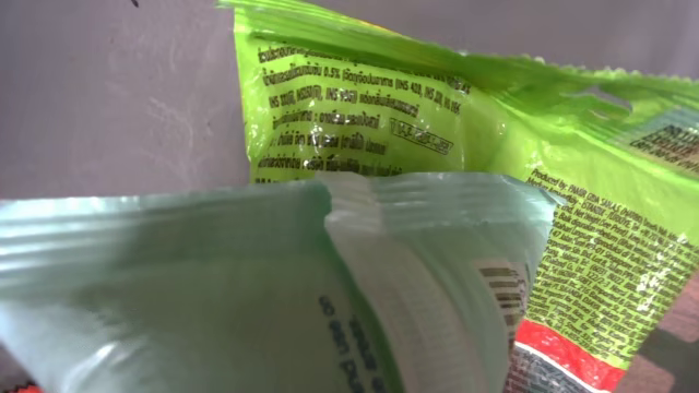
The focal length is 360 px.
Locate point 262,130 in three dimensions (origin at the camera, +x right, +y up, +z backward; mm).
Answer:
(-23, 17, -92)

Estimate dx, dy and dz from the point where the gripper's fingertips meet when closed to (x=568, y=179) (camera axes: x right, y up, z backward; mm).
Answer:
(67, 39, -12)

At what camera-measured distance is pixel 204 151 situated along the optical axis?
9.2 centimetres

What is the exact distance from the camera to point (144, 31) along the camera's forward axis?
8.5 centimetres

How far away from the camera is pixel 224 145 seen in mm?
92

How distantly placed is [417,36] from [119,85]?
0.077m

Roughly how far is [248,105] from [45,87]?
0.153 feet

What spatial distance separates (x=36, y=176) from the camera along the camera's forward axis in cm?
8.6

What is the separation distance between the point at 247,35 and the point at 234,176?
0.036 meters

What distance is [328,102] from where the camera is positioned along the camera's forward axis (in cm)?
9.1

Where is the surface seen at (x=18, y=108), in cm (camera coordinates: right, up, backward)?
(-7.8, 2.1, -8.3)

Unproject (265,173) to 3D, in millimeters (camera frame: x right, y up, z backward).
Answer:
(-22, 6, -93)

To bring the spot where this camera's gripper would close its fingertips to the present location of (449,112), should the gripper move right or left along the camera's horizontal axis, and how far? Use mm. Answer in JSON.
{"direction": "right", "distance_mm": 28}

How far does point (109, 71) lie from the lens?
85 mm

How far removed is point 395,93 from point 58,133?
0.275 feet

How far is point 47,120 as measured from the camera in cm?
8.4

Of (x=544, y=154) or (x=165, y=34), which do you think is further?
(x=544, y=154)

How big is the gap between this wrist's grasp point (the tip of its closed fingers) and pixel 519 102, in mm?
80

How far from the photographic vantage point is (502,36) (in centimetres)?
10.1

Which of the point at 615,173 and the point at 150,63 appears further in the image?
the point at 615,173

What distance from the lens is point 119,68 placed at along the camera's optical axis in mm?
85
